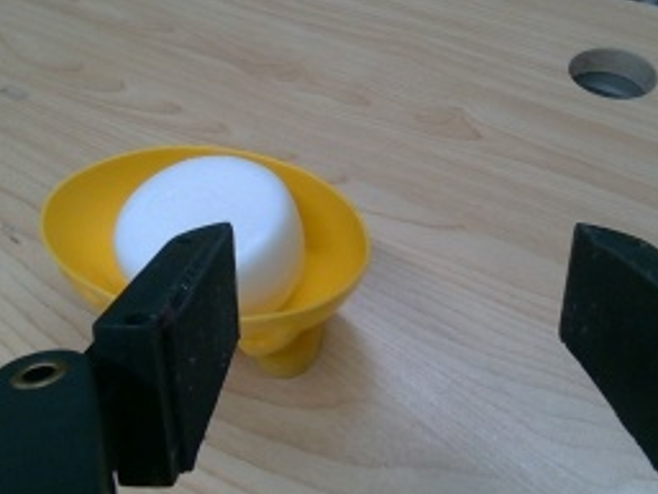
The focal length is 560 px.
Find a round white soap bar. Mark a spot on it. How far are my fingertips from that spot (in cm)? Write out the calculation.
Where the fingertips would meet: pixel (398, 275), depth ≈ 11.2 cm
Round white soap bar: pixel (218, 188), depth ≈ 19.9 cm
Forward = object depth - fingertip depth = 19.9 - 11.2 = 8.7 cm
Right of the fingertips ≈ -5.7 cm
Down from the fingertips ≈ -2.6 cm
Total distance = √(forward² + right² + down²) = √(8.7² + (-5.7)² + (-2.6)²) = 10.7 cm
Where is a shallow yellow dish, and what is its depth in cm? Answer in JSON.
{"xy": [282, 334], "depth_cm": 18.2}
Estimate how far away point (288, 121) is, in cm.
31.9
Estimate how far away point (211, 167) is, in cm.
20.6
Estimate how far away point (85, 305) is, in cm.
24.9
